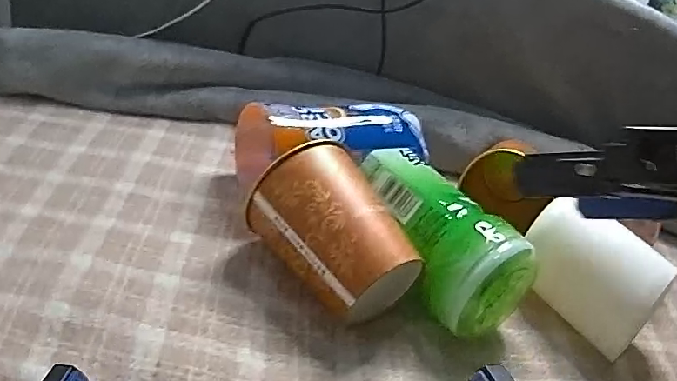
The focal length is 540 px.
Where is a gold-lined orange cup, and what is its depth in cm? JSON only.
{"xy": [314, 206], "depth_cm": 27.0}
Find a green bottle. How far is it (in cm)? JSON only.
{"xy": [479, 264], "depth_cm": 25.8}
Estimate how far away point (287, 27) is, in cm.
43.3
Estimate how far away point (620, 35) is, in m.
0.406
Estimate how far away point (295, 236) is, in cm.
27.3
